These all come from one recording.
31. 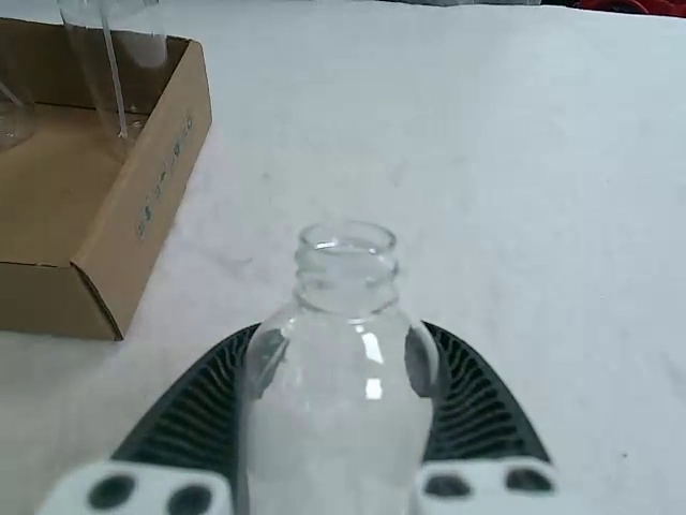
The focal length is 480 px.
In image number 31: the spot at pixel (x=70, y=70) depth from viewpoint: 11.1 inches
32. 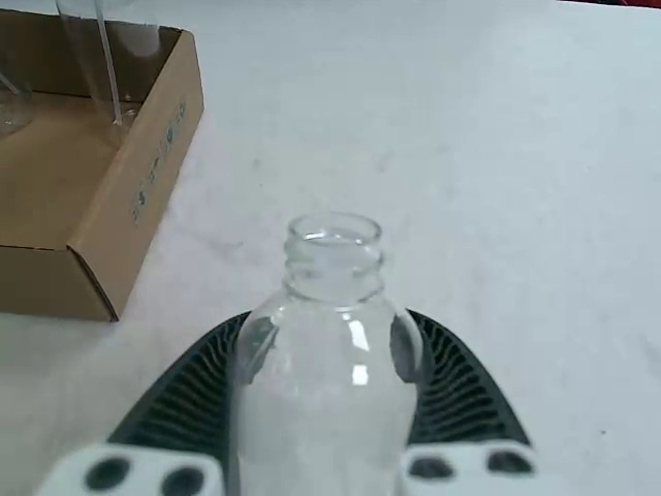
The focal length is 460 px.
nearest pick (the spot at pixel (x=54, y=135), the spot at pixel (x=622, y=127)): the spot at pixel (x=54, y=135)
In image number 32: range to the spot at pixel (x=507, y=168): 11.8 inches
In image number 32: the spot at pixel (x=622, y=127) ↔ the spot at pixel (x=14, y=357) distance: 15.5 inches
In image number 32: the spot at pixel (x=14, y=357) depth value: 7.7 inches
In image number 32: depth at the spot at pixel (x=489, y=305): 9.4 inches
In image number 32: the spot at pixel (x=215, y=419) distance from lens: 3.6 inches
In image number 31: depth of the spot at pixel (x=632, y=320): 9.7 inches
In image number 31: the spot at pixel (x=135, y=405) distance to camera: 7.7 inches
